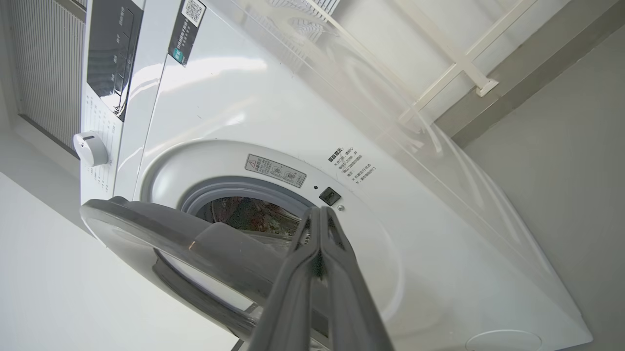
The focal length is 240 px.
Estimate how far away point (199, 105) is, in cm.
27.0
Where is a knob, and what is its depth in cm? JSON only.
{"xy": [90, 146], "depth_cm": 34.8}
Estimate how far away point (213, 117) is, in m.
0.274
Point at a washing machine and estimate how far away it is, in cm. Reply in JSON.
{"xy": [235, 98], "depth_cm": 25.5}
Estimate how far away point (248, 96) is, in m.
0.249
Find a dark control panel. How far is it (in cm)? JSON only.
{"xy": [110, 48], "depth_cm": 27.3}
